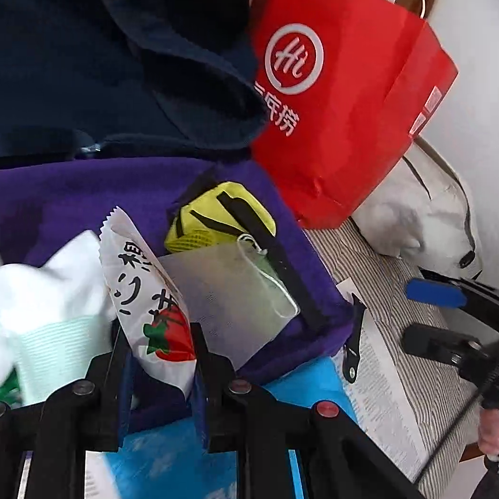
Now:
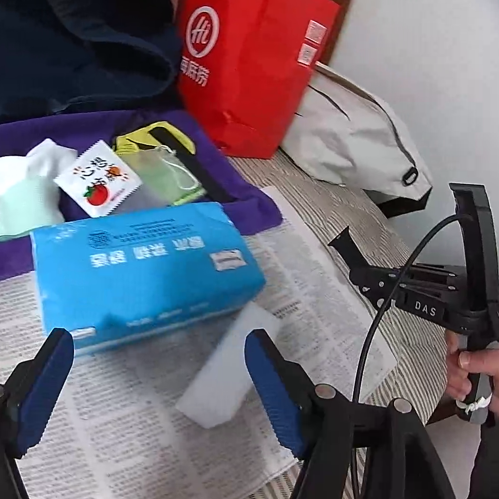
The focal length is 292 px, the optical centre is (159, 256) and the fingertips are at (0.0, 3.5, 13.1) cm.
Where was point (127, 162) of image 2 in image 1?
[204, 262]
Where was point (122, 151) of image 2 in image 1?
[194, 240]
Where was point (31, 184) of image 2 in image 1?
[71, 329]
